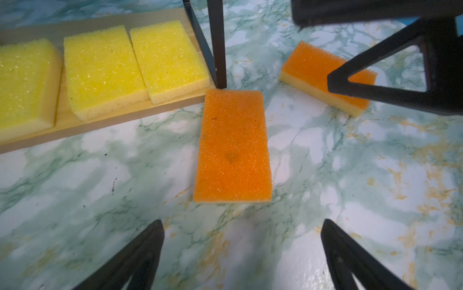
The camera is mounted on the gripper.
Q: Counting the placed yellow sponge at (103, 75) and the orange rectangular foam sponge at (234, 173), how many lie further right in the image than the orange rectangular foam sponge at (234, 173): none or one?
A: none
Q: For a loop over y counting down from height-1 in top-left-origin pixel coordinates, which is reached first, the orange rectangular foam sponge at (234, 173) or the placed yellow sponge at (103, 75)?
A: the orange rectangular foam sponge
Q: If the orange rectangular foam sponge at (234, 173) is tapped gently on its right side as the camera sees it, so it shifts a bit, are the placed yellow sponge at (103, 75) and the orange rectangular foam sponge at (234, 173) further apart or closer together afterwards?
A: closer together
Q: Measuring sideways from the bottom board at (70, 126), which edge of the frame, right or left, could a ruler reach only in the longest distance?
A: right
